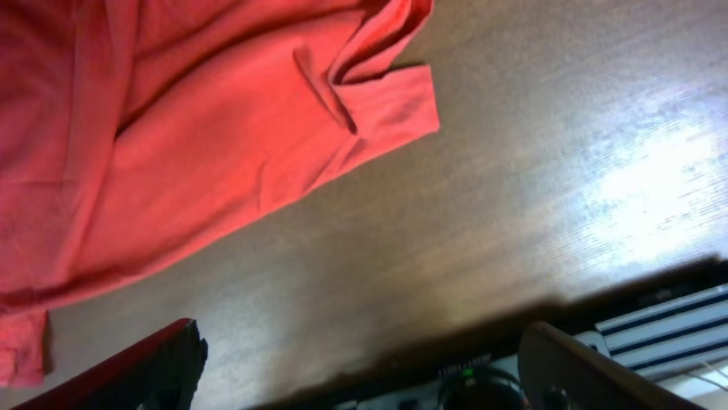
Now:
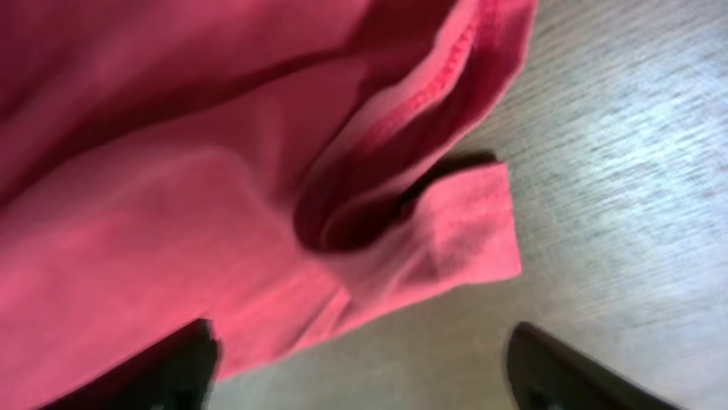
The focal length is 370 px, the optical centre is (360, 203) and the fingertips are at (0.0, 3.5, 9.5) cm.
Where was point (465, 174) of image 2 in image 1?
[409, 70]
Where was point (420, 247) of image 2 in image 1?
[388, 104]
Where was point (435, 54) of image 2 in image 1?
out of view
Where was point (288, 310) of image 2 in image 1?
[314, 158]
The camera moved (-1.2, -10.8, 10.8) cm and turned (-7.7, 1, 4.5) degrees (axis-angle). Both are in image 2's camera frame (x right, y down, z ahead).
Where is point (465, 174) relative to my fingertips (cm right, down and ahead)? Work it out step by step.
Same point in image 1: (409, 70)
Lens distortion: small
Corrected for the turn = (409, 70) rotated by (7.7, -1, -4.5) degrees = (392, 8)
Disparity in y = 8 - 174 = -166 px
Pixels from centre = 8 - 203 = -195 px
Depth = (focal length × move down - pixels from centre × move ahead) / disparity = (370 × (-10.8) - (-195) × 10.8) / (-166) = (-3996 - (-2106)) / (-166) = -1890 / (-166) = 11.4 cm
Right of the camera = (x - centre x) × depth / focal length = (465 - 360) × 11.4 / 370 = 3.2 cm
Down from the camera = (y - centre y) × depth / focal length = (174 - 203) × 11.4 / 370 = -0.9 cm
Offset = (right, down, depth) - fingertips = (3.2, -0.9, 11.4) - (0.0, 3.5, 9.5) = (3.2, -4.4, 1.9) cm
Between the fingers? no
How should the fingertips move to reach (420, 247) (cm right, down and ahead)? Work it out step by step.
Same point in image 1: (388, 104)
Lens distortion: small
Corrected for the turn = (388, 104) rotated by (7.7, -1, -4.5) degrees = (372, 47)
Disparity in y = 47 - 247 = -200 px
Pixels from centre = 47 - 203 = -156 px
Depth = (focal length × move down - pixels from centre × move ahead) / disparity = (370 × (-10.8) - (-156) × 10.8) / (-200) = (-3996 - (-1684.8)) / (-200) = -2311.2 / (-200) = 11.6 cm
Right of the camera = (x - centre x) × depth / focal length = (420 - 360) × 11.6 / 370 = 1.9 cm
Down from the camera = (y - centre y) × depth / focal length = (247 - 203) × 11.6 / 370 = 1.4 cm
Offset = (right, down, depth) - fingertips = (1.9, 1.4, 11.6) - (0.0, 3.5, 9.5) = (1.9, -2.1, 2.1) cm
Between the fingers? no
